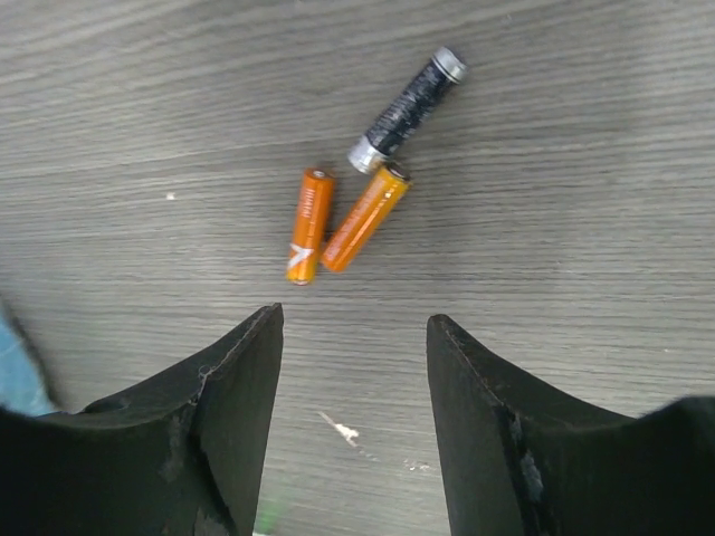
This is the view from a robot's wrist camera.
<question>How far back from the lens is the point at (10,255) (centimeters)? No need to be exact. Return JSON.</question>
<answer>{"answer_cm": 24}</answer>
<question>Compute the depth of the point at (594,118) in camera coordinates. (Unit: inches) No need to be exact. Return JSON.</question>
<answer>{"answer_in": 5}</answer>
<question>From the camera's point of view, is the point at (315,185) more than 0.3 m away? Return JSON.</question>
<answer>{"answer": false}</answer>
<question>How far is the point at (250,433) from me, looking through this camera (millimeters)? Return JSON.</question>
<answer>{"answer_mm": 108}</answer>
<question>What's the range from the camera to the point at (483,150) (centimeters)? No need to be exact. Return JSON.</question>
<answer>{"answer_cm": 14}</answer>
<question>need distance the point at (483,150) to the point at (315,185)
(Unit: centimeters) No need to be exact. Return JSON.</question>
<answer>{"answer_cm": 5}</answer>
